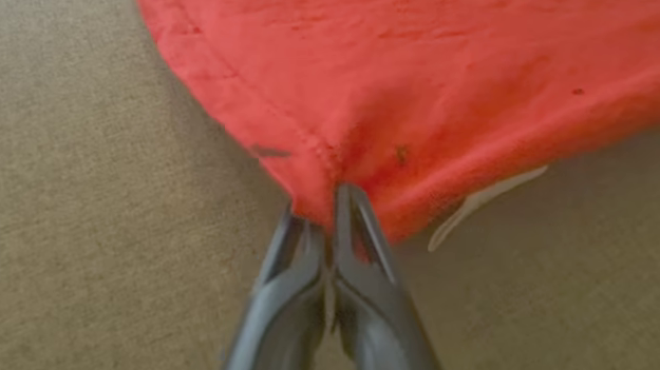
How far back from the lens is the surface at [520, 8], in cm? Approximately 19.5 centimetres.
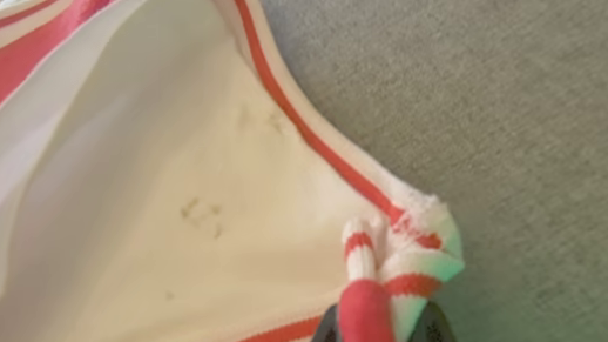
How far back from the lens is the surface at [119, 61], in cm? Approximately 15.7 centimetres.
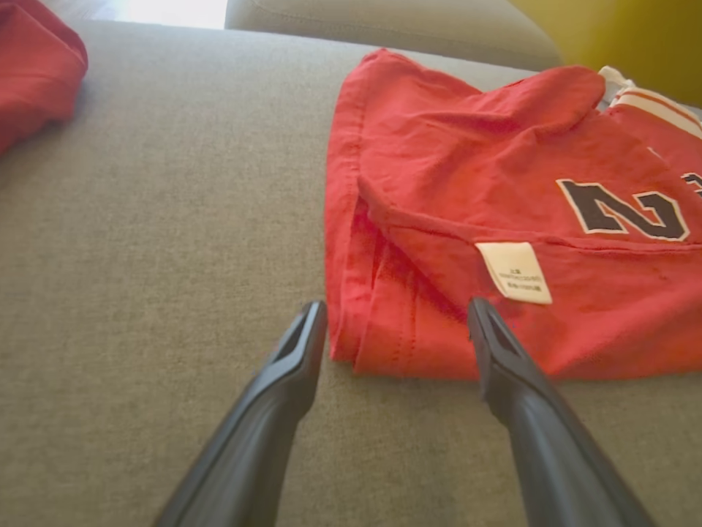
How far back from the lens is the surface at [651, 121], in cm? Approximately 26.3 centimetres.
